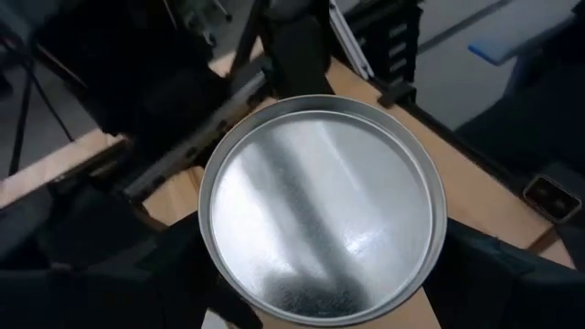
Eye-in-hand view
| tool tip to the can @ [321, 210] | 28 millimeters |
